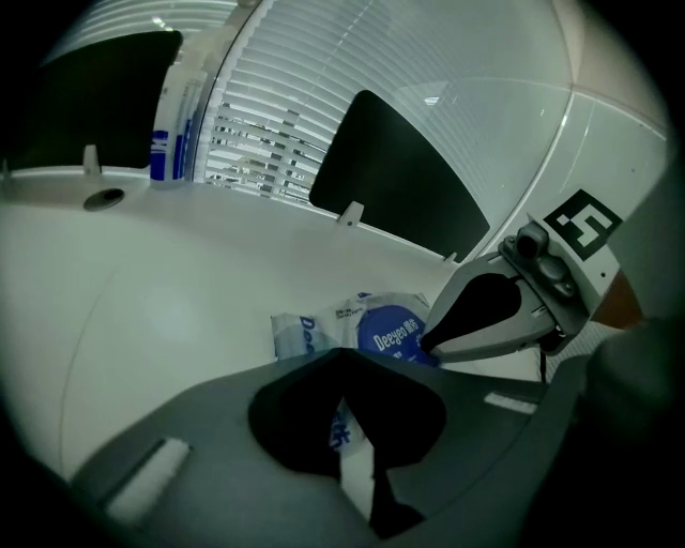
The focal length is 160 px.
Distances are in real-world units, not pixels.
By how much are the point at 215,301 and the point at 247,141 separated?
0.911 feet

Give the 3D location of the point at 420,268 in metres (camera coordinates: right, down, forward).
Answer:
(0.188, -0.010, 0.371)

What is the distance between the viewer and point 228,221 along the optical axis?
174 millimetres

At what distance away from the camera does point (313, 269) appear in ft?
0.60

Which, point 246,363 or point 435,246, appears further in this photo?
point 435,246

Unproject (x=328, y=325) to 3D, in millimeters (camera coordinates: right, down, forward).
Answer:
(-12, 42, 122)

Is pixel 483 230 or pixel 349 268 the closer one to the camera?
pixel 349 268

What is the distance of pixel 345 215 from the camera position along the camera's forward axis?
32.9 centimetres

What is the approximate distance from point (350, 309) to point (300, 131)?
0.987 ft

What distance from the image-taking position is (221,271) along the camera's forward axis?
4.69 inches

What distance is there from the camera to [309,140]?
234 millimetres

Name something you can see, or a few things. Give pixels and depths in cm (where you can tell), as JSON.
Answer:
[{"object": "blue label", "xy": [158, 165]}, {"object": "round blue lid", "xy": [393, 334], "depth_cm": 13.2}]

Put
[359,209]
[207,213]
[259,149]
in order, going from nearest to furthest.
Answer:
[207,213]
[259,149]
[359,209]

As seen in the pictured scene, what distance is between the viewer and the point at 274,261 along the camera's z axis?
161mm

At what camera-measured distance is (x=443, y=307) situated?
4.61 inches

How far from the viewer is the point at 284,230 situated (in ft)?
0.71

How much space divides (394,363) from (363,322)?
5.7 cm

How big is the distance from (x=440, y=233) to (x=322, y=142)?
0.45m
